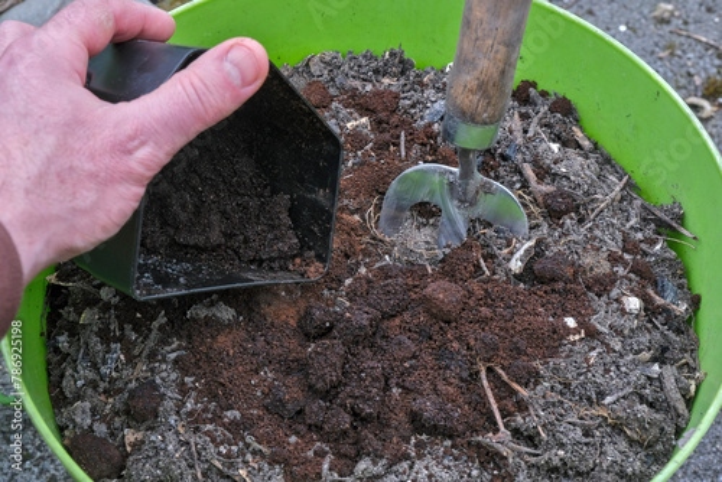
nearer the camera? the spot at pixel <594, 339> or the spot at pixel <542, 121>
Use a full sentence. -> Between the spot at pixel <542, 121> and the spot at pixel <594, 339>, the nearer to the camera turns out to be the spot at pixel <594, 339>.
The metal trowel blade seen at <446, 201> is how far from the camera? Use a full sentence. -> Along the camera's viewing axis, the metal trowel blade seen at <446, 201> is 53.0 cm out.
At what distance from the camera does the spot at pixel <227, 387> appear? Use a full sentence. -> The spot at pixel <227, 387> appears at a camera distance of 47.4 cm.
What's the distance from my viewpoint to the spot at pixel <461, 283>? Use a full sentence. -> From the viewpoint of this photo, the spot at pixel <461, 283> is 50.5 cm away.
From the metal trowel blade seen at <446, 201>, how far is the spot at pixel <594, 339>? Use a full sentence. -> The real-world distance between the metal trowel blade seen at <446, 201> and the spot at pixel <594, 339> is approximately 10.2 cm.
